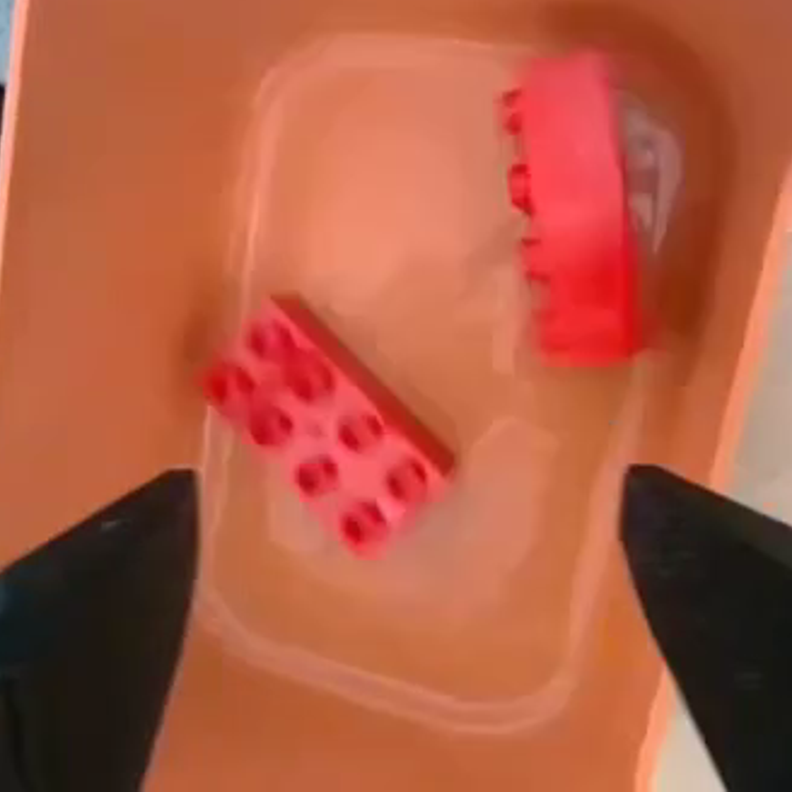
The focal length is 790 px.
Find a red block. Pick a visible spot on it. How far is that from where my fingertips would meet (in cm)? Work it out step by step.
Where the fingertips would meet: at (416, 502), depth ~ 11.0 cm
Red block: at (307, 406), depth ~ 19.3 cm
Forward = object depth - fingertip depth = 19.3 - 11.0 = 8.3 cm
Right of the fingertips ~ -1.9 cm
Down from the fingertips ~ -0.9 cm
Total distance = sqrt(forward**2 + right**2 + down**2) = sqrt(8.3**2 + (-1.9)**2 + (-0.9)**2) = 8.6 cm
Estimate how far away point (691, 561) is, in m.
0.085
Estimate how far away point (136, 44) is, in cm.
16.1
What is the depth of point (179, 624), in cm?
8.9
